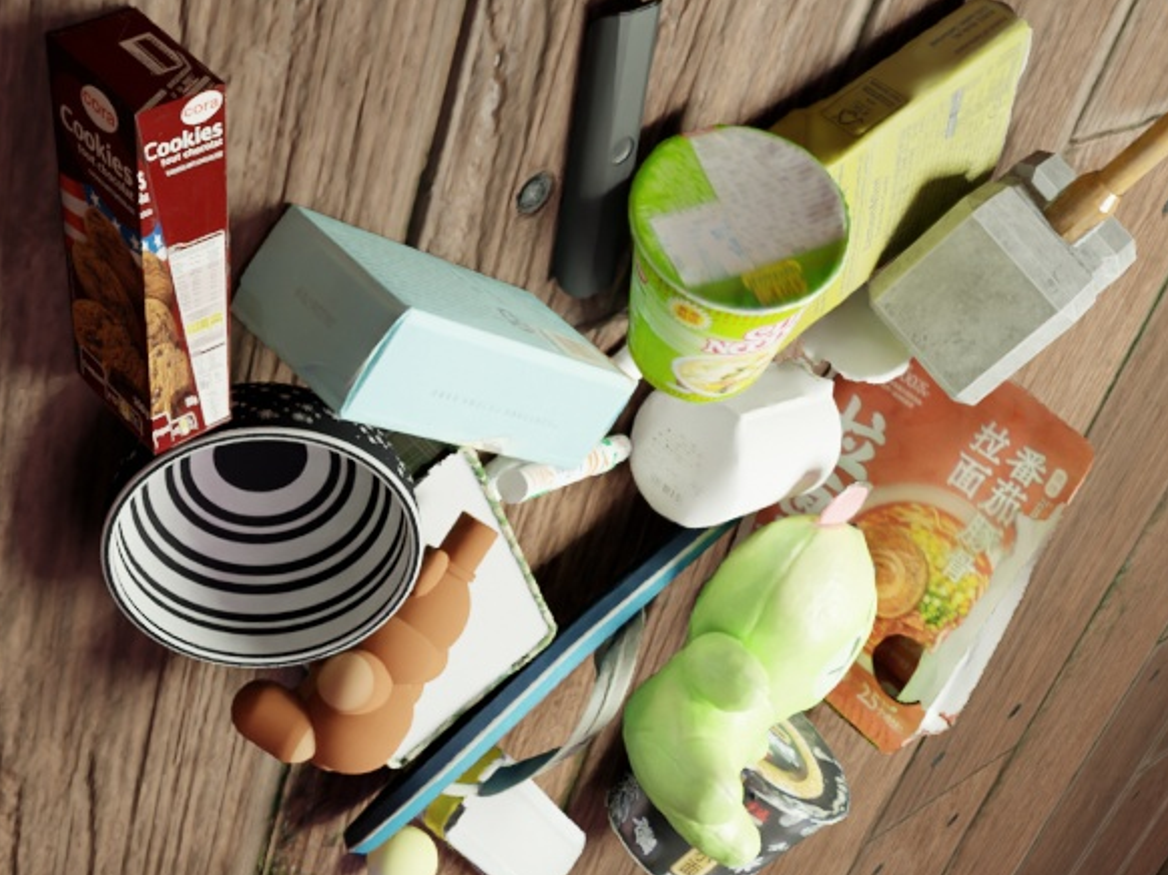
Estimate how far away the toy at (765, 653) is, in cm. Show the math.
Opposite edges: (864, 484), (682, 840)
Actual size: about 21.7 cm
Apparent size = sqrt((864 - 682)^2 + (840 - 484)^2) = 400 px
Focal length: about 1840 px
Depth = focal length * actual size / apparent size = 1840 * 21.7 / 400 = 99.8 cm
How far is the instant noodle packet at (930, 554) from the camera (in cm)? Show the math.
Opposite edges: (1015, 384), (842, 717)
Actual size: about 22.0 cm
Apparent size = sqrt((1015 - 842)^2 + (717 - 384)^2) = 375 px
Depth = focal length * actual size / apparent size = 1840 * 22.0 / 375 = 107.9 cm
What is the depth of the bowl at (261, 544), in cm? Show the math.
Opposite edges: (101, 546), (425, 546)
Actual size: about 12.6 cm
Apparent size = 425 - 101 = 324 px
Depth = focal length * actual size / apparent size = 1840 * 12.6 / 324 = 71.6 cm
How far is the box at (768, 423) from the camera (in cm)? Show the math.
Opposite edges: (636, 488), (908, 357)
Actual size: about 16.1 cm
Apparent size = sqrt((908 - 636)^2 + (488 - 357)^2) = 302 px
Depth = focal length * actual size / apparent size = 1840 * 16.1 / 302 = 98.1 cm
